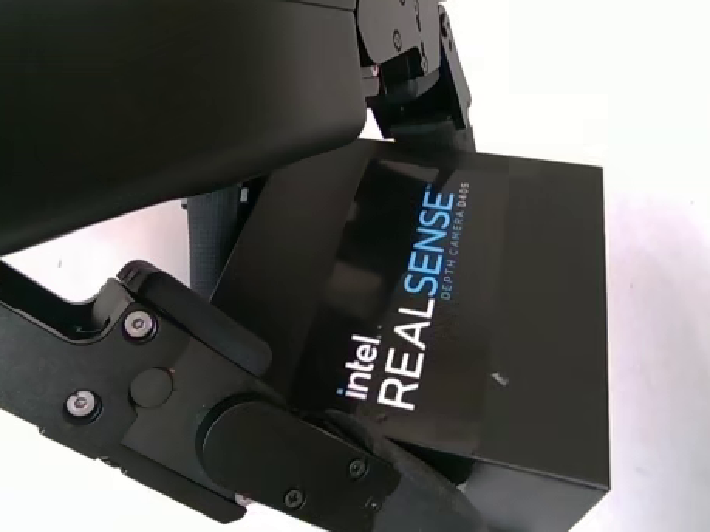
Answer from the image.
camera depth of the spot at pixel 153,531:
17 cm
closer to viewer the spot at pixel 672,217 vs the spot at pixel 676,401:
the spot at pixel 676,401
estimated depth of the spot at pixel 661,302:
24 cm
